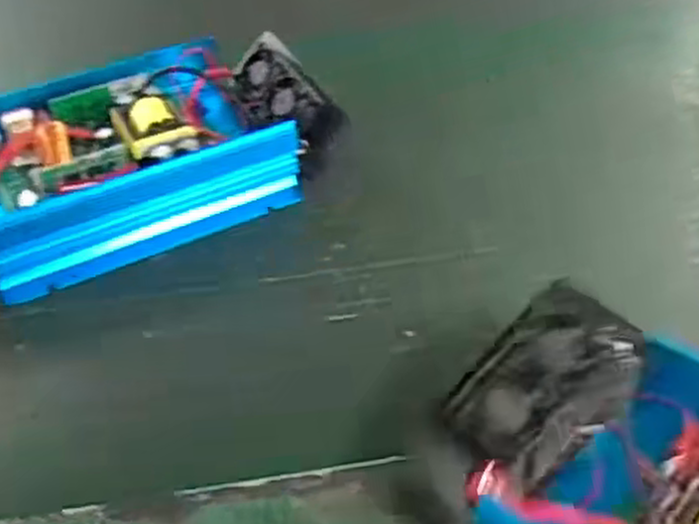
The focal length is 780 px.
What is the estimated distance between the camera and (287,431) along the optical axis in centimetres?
55.5

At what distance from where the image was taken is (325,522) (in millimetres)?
385

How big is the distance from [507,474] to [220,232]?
25.0cm

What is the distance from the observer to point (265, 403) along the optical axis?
1.804 feet

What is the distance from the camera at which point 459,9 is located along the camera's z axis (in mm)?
1446

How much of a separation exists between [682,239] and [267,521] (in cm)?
192.2

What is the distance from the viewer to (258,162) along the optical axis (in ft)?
1.77

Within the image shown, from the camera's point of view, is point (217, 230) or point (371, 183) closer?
point (217, 230)

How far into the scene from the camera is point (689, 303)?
216.9 cm

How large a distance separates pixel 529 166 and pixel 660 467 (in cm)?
159.6

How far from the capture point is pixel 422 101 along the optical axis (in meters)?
1.49

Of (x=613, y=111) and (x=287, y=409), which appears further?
(x=613, y=111)

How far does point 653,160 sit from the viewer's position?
2.00 m

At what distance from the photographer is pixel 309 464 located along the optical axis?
22.10 inches

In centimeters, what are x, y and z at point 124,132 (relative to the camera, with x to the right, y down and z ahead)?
(-15.7, -9.1, 53.2)

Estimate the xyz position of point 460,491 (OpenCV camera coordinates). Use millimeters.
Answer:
(51, 108, 380)

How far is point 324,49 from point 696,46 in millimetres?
1013

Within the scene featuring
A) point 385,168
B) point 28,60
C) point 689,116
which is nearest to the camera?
point 28,60

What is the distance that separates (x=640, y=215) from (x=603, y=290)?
0.694 feet

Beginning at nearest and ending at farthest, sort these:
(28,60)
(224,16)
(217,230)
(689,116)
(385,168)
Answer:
(217,230) < (28,60) < (224,16) < (385,168) < (689,116)

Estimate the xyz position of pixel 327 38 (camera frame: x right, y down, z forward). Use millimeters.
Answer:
(-40, -402, 1393)

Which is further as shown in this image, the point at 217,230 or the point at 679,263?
the point at 679,263

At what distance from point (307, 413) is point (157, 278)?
0.482ft
